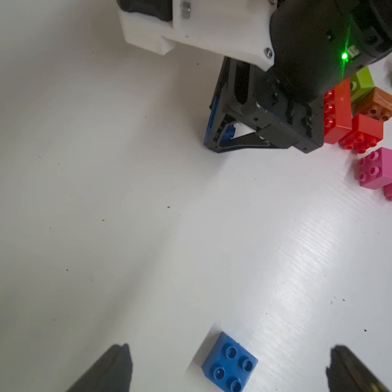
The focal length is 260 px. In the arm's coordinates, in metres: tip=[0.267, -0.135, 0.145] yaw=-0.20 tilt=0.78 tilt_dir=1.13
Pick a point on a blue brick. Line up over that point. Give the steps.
Blue brick: pixel (229, 365)
Going straight down, the gripper lands at: (193, 320)
Error right in the image ≈ 0.028 m
Error up in the image ≈ -0.030 m
Image right, in the arm's axes = (cos(yaw), sin(yaw)) = (cos(-0.20), sin(-0.20)) = (0.980, -0.199)
Image up, in the arm's axes = (-sin(yaw), cos(yaw)) = (0.199, 0.980)
Move = error right × image right + error up × image up = 0.028 × (0.980, -0.199) + (-0.030) × (0.199, 0.980) = (0.021, -0.035) m
Target = tip + move = (0.267, -0.135) + (0.021, -0.035) = (0.288, -0.170) m
Distance to move = √(0.021² + (-0.035)²) = 0.041 m
Lined up to begin with (within 0.02 m)? 0.041 ≥ 0.02, so no
